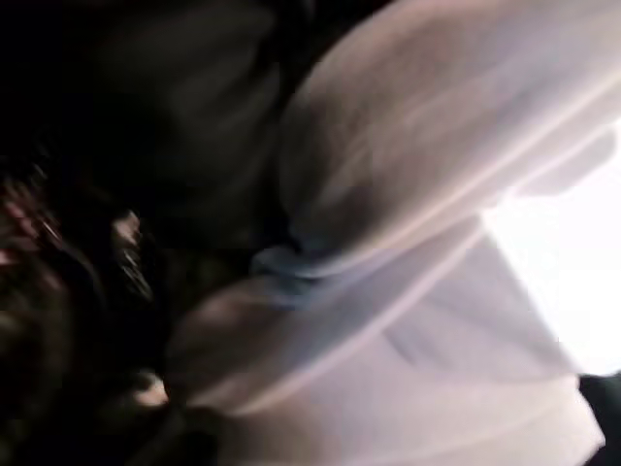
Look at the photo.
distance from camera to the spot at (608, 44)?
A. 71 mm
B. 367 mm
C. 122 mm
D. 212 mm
A.
